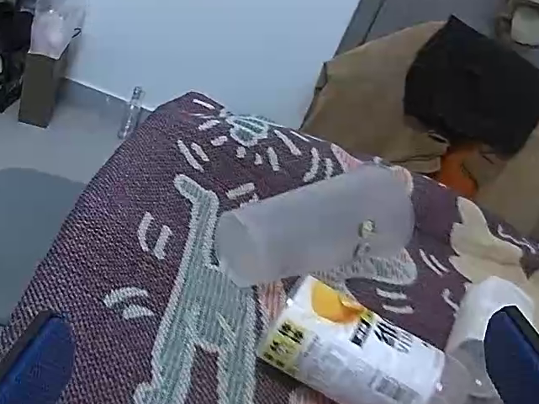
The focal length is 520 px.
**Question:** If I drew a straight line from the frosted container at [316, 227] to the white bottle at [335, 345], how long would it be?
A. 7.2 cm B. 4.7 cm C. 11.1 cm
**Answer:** C. 11.1 cm

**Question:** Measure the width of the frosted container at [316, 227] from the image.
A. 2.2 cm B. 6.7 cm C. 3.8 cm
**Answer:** B. 6.7 cm

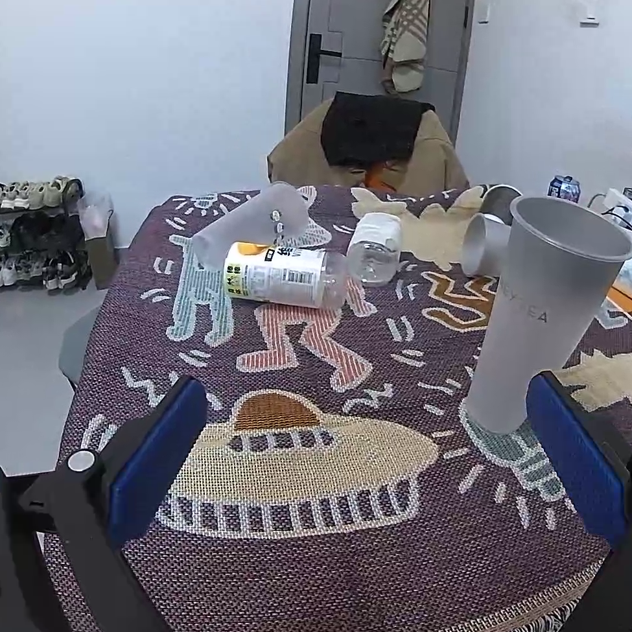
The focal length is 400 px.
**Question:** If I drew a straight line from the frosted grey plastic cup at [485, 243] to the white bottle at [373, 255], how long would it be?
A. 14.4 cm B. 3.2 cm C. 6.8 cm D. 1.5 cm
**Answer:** A. 14.4 cm

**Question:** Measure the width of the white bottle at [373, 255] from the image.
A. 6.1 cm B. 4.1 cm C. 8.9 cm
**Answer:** A. 6.1 cm

